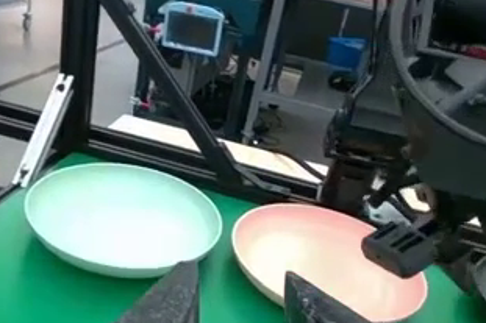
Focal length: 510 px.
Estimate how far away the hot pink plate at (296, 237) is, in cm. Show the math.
Physical span ≈ 18.6 cm
Edge pixels: (234, 242), (425, 281)
Span in pixels = √((425 − 234)² + (281 − 242)²) = 195 px
Distance = focal length × physical span / span in pixels = 510 × 18.6 / 195 = 48.6 cm
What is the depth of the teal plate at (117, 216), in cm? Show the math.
Physical span ≈ 18.6 cm
Edge pixels: (27, 202), (217, 240)
Span in pixels = √((217 − 27)² + (240 − 202)²) = 194 px
Distance = focal length × physical span / span in pixels = 510 × 18.6 / 194 = 48.9 cm
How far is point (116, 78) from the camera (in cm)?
329.3
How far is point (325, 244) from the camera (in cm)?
53.7
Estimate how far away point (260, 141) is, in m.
2.770
